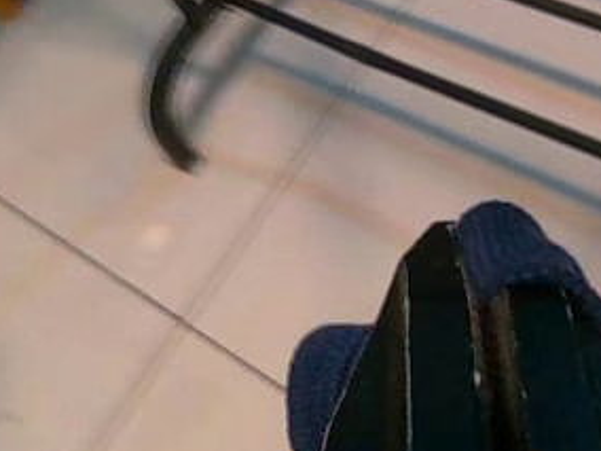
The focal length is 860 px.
The camera sees the point at (468, 274) at a depth of 9 cm.
The camera sees the point at (3, 26) at a depth of 110 cm.
The camera sees the point at (345, 125) at a depth of 86 cm.
The camera sees the point at (521, 337) at a depth of 8 cm.
The camera sees the point at (142, 341) at a depth of 85 cm.
